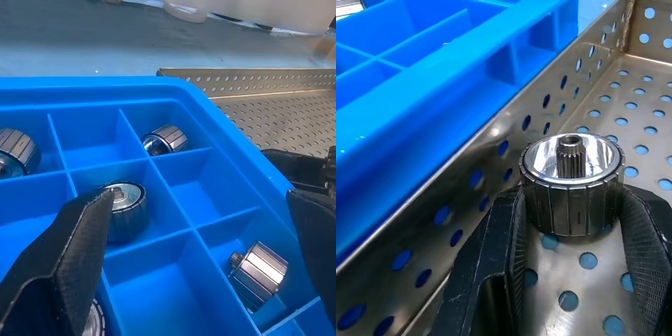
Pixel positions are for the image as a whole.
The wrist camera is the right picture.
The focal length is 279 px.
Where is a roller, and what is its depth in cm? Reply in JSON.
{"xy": [570, 184], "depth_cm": 8.4}
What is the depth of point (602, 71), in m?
0.171
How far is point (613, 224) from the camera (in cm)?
9.8
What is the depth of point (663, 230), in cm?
6.6
